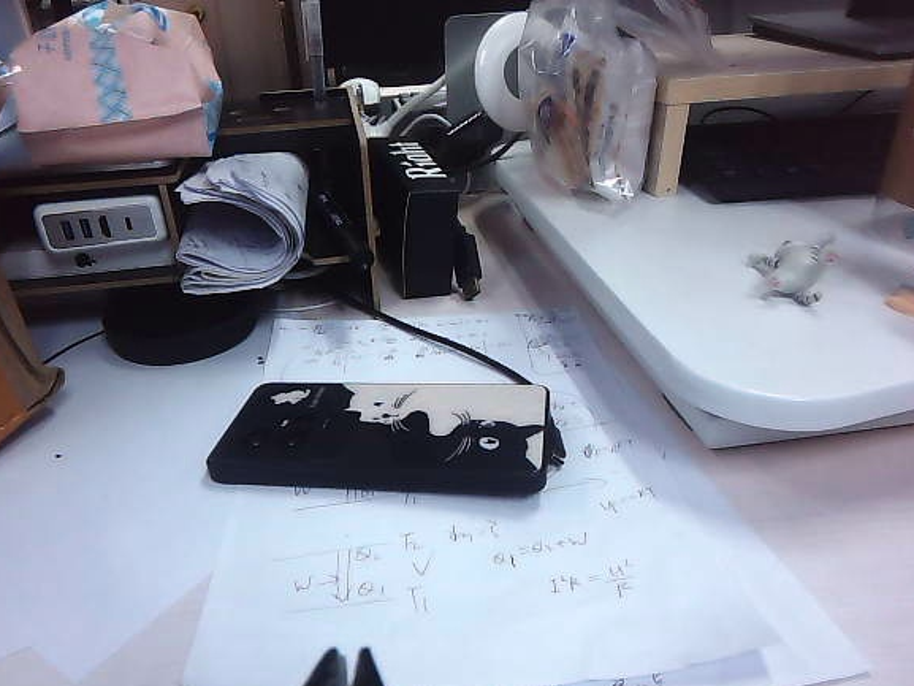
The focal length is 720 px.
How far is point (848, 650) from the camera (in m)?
0.263
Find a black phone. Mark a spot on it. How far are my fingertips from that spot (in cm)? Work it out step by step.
Where the fingertips would meet: pixel (353, 658), depth ≈ 9.6 cm
Black phone: pixel (385, 436), depth ≈ 36.0 cm
Ahead = object depth - fingertip depth = 36.0 - 9.6 = 26.4 cm
Right of the fingertips ≈ -0.9 cm
Down from the fingertips ≈ -0.8 cm
Straight-line distance = √(ahead² + right² + down²) = √(26.4² + (-0.9)² + (-0.8)²) = 26.4 cm
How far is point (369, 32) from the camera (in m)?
1.114
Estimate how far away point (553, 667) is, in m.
0.261
